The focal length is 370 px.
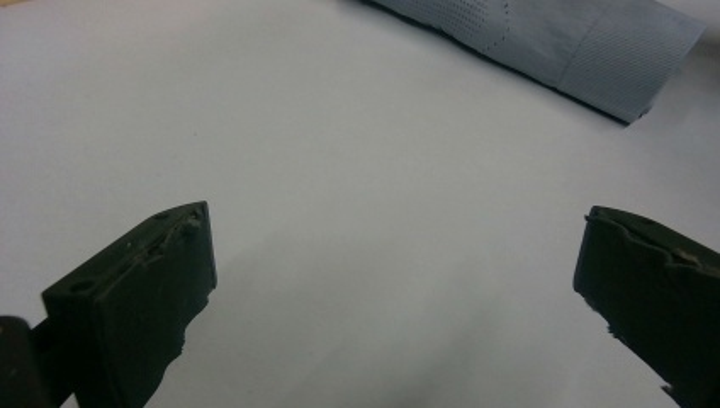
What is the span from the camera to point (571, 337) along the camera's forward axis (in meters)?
0.15

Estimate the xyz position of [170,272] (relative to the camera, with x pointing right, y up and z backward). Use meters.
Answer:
(-0.037, -0.014, -0.072)

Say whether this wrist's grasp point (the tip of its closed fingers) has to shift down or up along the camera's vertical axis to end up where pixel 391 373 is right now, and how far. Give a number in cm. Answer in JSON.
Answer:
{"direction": "down", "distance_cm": 5.5}

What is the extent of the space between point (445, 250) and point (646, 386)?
0.09 m

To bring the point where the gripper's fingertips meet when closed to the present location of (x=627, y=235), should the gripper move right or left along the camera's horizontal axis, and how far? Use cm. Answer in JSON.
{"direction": "right", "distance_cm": 4.5}

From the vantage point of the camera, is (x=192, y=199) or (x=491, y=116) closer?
(x=192, y=199)

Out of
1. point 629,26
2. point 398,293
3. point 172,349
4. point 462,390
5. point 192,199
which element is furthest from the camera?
point 629,26

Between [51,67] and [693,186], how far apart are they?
407 millimetres

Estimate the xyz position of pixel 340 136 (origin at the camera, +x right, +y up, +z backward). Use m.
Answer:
(-0.012, 0.040, -0.218)

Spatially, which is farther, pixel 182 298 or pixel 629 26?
pixel 629 26

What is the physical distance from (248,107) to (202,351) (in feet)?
0.48

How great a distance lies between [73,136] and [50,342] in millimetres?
190

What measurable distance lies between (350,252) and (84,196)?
13.2cm

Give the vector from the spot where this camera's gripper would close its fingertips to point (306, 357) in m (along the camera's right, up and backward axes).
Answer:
(-0.030, -0.050, -0.023)

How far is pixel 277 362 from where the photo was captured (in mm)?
135

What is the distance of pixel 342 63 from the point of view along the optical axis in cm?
26.9

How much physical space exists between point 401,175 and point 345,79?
0.10 m

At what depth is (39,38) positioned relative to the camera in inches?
10.31

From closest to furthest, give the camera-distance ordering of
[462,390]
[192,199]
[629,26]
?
1. [462,390]
2. [192,199]
3. [629,26]

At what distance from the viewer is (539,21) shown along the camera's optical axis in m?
0.26

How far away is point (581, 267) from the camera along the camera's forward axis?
8.7cm

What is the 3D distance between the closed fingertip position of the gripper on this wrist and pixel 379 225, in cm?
6.5

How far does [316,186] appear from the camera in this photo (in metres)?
0.19

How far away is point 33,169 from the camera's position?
18.5 cm

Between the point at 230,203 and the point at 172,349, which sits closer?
the point at 172,349

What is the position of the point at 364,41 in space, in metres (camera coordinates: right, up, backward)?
(0.003, 0.130, -0.294)

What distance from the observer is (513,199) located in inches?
7.71
